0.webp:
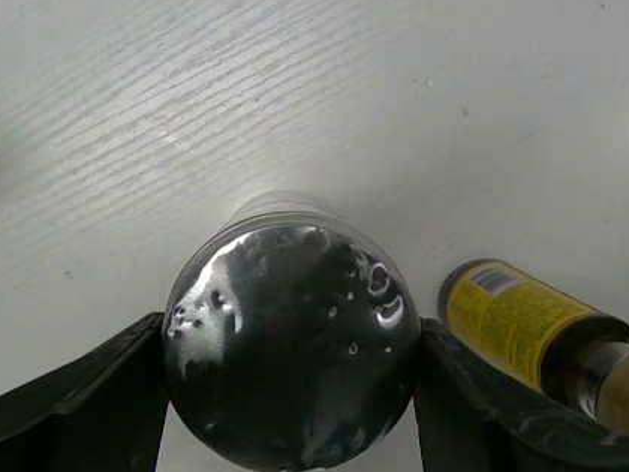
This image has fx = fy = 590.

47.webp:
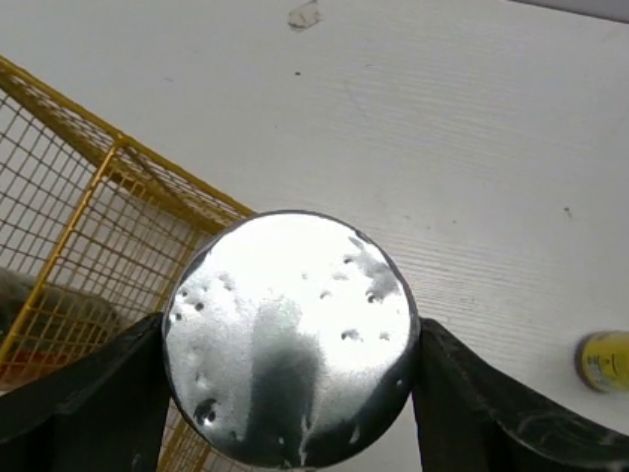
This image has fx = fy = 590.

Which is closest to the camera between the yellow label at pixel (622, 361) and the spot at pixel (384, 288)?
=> Looking at the yellow label at pixel (622, 361) and the spot at pixel (384, 288), what sits nearer the lens is the spot at pixel (384, 288).
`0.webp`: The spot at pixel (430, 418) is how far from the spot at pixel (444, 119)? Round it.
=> The spot at pixel (430, 418) lies at a distance from the spot at pixel (444, 119) of about 19cm.
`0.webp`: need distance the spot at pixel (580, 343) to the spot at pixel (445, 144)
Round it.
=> The spot at pixel (580, 343) and the spot at pixel (445, 144) sit about 13cm from each other.
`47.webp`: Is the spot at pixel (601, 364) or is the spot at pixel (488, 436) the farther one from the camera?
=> Of the two, the spot at pixel (601, 364) and the spot at pixel (488, 436), the farther is the spot at pixel (601, 364).
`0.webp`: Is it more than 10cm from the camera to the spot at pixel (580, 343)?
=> Yes
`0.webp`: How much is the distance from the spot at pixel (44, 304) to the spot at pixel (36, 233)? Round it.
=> The distance from the spot at pixel (44, 304) to the spot at pixel (36, 233) is 3cm.
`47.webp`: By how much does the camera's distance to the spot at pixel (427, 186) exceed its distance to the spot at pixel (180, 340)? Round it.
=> The additional distance from the camera to the spot at pixel (427, 186), beyond the spot at pixel (180, 340), is 34cm.
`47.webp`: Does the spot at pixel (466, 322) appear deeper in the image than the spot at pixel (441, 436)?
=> Yes
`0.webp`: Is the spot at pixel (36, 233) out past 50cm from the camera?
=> No
